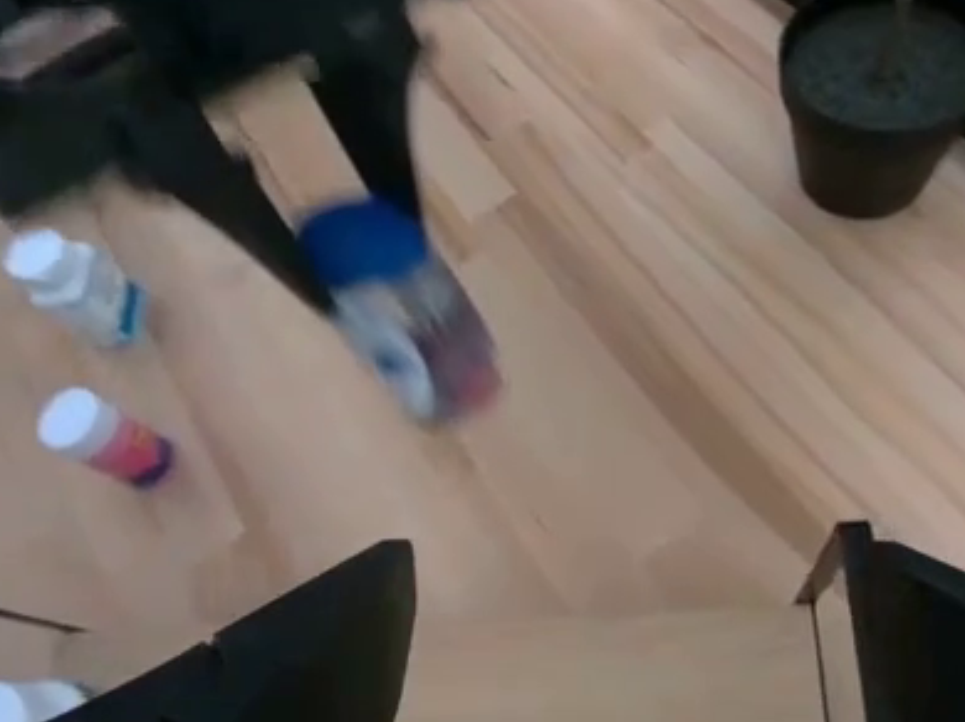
Q1. Set the gripper width for the white cap at (77, 419): how wide is it?
(A) 1.7 inches (B) 1.1 inches
A1. (A) 1.7 inches

Q2. Set the gripper width for the bottle at (77, 288): how wide is it?
(A) 2.0 inches (B) 3.9 inches
A2. (A) 2.0 inches

Q3. Work out how far the white cap at (77, 419) is from the camera's viewpoint.
(A) 18.1 inches (B) 33.8 inches
A3. (A) 18.1 inches

